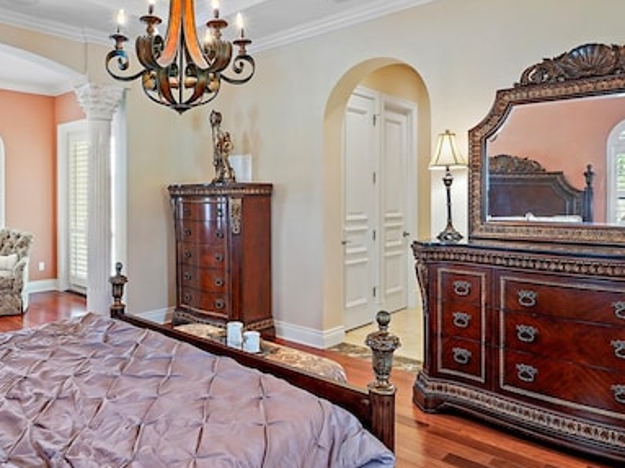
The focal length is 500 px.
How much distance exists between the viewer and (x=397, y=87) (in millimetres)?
5942

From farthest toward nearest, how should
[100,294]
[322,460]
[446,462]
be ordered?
[100,294]
[446,462]
[322,460]

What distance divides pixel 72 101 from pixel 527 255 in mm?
6085

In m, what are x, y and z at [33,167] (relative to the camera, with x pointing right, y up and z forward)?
(-3.98, 0.95, 6.67)

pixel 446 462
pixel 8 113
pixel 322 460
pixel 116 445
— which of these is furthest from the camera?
pixel 8 113

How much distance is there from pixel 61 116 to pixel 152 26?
5.35 m

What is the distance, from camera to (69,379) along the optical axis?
1.94 m

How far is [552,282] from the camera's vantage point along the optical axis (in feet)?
9.74

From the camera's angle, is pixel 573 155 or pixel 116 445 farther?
pixel 573 155

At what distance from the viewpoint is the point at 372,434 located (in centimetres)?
191

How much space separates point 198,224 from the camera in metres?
4.82

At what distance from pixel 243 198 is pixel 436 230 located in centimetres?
172

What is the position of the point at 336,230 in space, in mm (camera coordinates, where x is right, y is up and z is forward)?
(204, 36, 4761)

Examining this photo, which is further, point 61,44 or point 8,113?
point 8,113

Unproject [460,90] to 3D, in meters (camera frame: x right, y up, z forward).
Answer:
(1.02, 1.02, 3.71)

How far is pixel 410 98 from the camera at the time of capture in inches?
245

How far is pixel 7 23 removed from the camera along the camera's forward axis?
3.92m

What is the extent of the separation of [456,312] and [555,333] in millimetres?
540

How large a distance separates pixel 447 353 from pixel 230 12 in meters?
3.10

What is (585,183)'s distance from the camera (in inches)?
127

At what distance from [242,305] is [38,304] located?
325cm

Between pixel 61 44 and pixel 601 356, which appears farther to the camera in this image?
pixel 61 44

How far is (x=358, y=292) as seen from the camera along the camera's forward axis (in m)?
5.34
